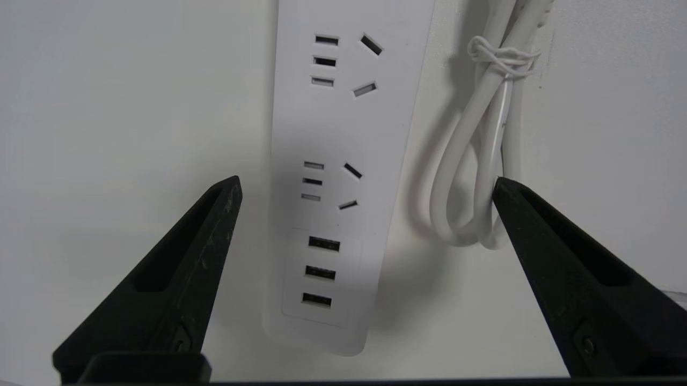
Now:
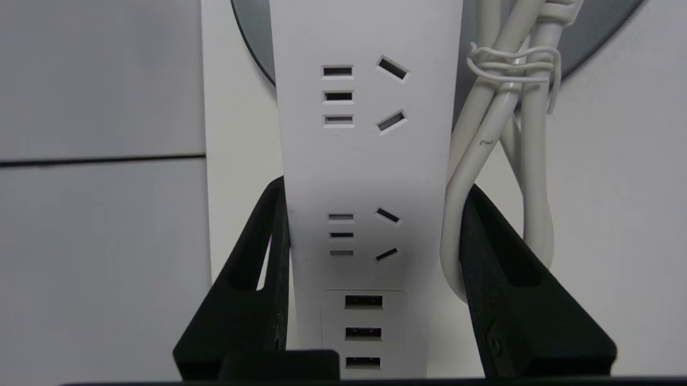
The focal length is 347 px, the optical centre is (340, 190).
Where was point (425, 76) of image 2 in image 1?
moved
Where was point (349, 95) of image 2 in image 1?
moved
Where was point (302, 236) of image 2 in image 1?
moved
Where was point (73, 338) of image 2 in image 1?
out of view
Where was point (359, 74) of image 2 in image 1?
moved
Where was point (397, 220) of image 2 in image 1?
moved
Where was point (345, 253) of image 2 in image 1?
moved
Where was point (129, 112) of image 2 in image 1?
out of view
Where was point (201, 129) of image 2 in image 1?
out of view
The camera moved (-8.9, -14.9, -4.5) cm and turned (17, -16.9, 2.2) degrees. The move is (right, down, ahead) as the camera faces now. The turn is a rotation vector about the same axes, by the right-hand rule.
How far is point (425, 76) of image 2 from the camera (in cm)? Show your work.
In image 1: it moved, so can't triangulate
Depth by eye ≈ 8.8 cm
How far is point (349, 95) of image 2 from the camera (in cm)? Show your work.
In image 1: it moved, so can't triangulate
Depth by eye ≈ 9.2 cm
